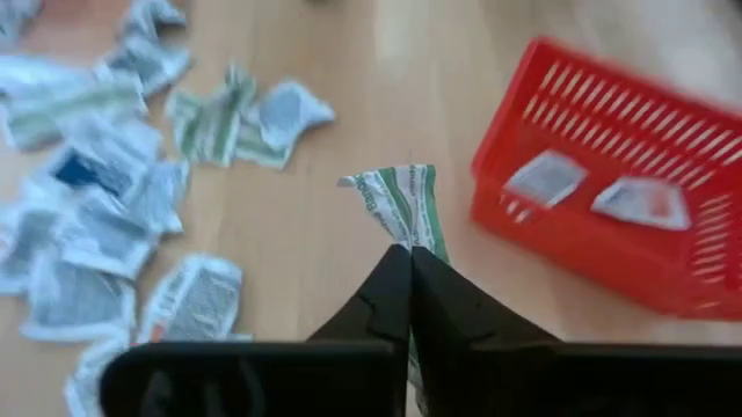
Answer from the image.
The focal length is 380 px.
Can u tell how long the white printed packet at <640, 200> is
Somewhere around 2.2 inches.
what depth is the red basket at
9.4 inches or so.
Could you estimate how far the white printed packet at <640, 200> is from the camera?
9.3 inches.
